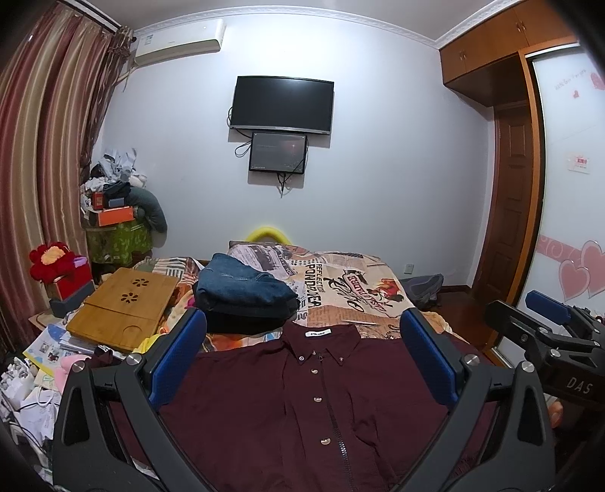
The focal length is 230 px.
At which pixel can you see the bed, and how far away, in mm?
(359, 287), 912 mm

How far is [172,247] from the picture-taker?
5.687ft

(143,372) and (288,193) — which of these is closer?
(143,372)

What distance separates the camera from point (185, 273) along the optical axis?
111.3 cm

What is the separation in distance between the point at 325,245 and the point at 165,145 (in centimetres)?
154.7

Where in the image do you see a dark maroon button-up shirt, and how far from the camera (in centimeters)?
[302,393], 33.8 centimeters

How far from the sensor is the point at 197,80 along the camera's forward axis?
1380mm

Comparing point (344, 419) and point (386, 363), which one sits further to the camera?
point (386, 363)

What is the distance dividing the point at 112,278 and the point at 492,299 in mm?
2816

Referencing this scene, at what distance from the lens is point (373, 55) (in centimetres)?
140.2

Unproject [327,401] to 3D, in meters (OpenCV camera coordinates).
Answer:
(0.040, 0.255, 0.316)

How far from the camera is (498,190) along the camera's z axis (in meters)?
1.628

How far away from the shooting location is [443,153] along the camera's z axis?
167.4 centimetres

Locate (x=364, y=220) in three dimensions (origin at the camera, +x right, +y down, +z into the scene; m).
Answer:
(0.488, -0.194, 1.794)

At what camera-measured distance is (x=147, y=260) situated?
113.4cm

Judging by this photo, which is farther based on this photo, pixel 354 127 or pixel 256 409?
pixel 354 127

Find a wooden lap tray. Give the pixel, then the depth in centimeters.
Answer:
(124, 307), 63.2 centimeters

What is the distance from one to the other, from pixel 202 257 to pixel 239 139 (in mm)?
975

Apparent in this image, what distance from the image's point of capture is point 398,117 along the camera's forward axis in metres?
1.573

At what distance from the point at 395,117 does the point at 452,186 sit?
0.815m

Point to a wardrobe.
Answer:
(567, 227)
